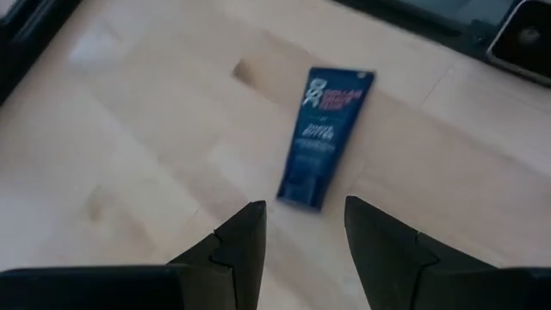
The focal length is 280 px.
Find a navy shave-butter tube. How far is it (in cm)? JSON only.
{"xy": [337, 87], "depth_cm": 19.0}
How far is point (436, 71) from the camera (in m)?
0.177
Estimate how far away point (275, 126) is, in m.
0.204
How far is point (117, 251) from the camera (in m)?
0.223
